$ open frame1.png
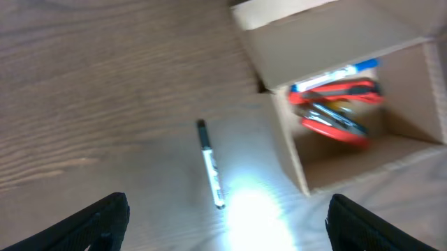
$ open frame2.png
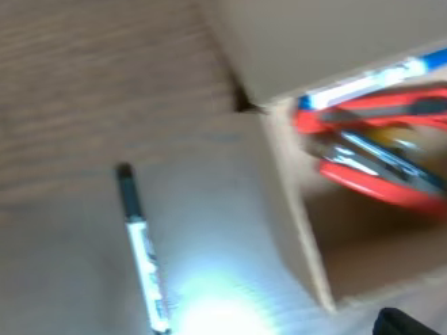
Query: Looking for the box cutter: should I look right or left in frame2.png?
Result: right
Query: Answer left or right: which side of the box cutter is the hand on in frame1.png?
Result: left
